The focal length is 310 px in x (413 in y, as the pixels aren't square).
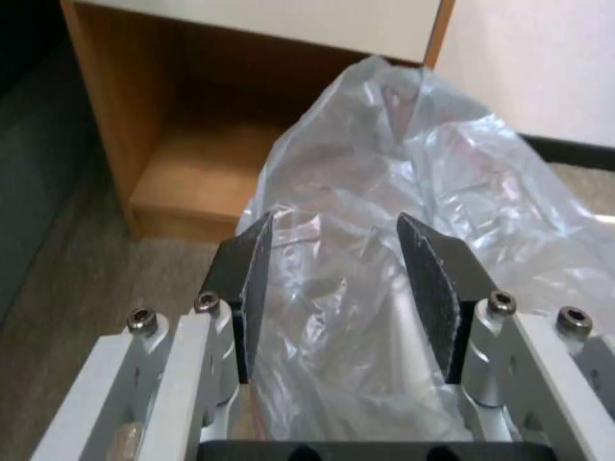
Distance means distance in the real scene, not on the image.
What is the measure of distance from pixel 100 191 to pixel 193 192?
0.191 meters

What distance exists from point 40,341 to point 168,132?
303 millimetres

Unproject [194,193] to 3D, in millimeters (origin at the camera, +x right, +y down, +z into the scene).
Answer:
(-178, -42, 492)

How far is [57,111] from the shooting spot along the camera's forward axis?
1.563 ft

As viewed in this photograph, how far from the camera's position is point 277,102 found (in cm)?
65.4

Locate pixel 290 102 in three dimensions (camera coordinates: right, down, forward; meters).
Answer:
(-0.036, -0.201, 0.660)

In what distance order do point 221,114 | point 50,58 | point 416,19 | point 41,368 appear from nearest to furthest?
point 416,19 < point 41,368 < point 50,58 < point 221,114

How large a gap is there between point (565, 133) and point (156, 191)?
2.960 feet

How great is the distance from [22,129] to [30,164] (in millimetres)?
39

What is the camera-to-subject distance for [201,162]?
0.530 m

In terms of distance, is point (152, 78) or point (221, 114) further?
point (221, 114)

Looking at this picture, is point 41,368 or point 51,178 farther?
point 51,178

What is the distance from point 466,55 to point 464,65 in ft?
0.055

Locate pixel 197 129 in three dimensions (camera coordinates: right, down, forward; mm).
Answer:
(-202, -137, 573)

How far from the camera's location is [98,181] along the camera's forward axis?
554mm

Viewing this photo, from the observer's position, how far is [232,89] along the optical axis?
0.656 meters

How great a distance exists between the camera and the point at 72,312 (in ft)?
1.427

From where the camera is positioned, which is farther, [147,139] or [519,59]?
[519,59]

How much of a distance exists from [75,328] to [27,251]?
0.114 m

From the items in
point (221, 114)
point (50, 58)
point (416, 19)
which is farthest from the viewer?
point (221, 114)

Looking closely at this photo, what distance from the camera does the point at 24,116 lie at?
415mm

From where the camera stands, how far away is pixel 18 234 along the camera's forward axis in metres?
0.425

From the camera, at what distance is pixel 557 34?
0.622 meters
